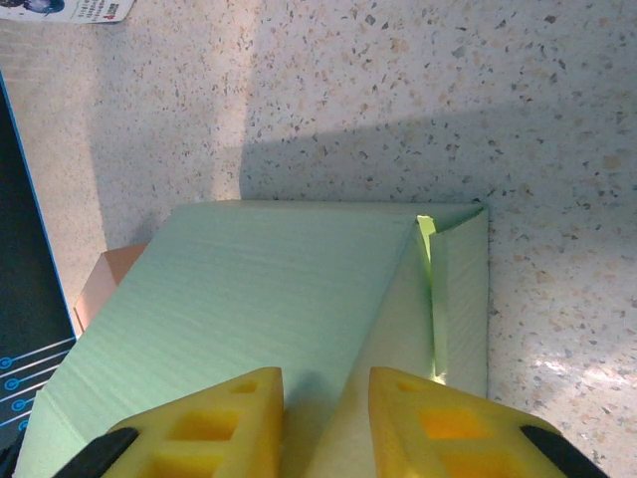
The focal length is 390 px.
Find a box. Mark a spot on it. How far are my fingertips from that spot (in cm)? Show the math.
Where the fingertips would meet: at (325, 387), depth ≈ 9.3 cm
Box: at (321, 291), depth ≈ 11.4 cm
Ahead = object depth - fingertip depth = 11.4 - 9.3 = 2.1 cm
Right of the fingertips ≈ -0.1 cm
Down from the fingertips ≈ -2.1 cm
Straight-line distance = sqrt(ahead^2 + right^2 + down^2) = sqrt(2.1^2 + (-0.1)^2 + (-2.1)^2) = 3.0 cm
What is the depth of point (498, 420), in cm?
6.4
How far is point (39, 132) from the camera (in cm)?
49.0
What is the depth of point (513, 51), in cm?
12.1
